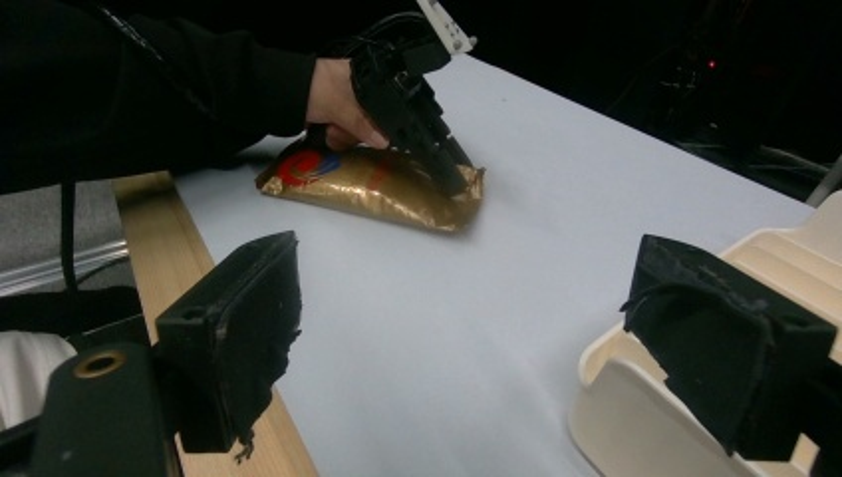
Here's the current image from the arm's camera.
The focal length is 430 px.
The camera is 22.9 centimetres above the tabletop.
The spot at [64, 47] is 13.1 centimetres above the tabletop.
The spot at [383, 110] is 9.0 centimetres above the tabletop.
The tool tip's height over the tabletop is 15.2 centimetres.
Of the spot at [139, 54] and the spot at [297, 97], the spot at [297, 97] is lower.
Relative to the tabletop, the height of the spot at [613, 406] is 6.0 centimetres.
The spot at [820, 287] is 5.9 centimetres above the tabletop.
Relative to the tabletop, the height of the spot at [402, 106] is 9.4 centimetres.
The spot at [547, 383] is 0.0 centimetres above the tabletop.
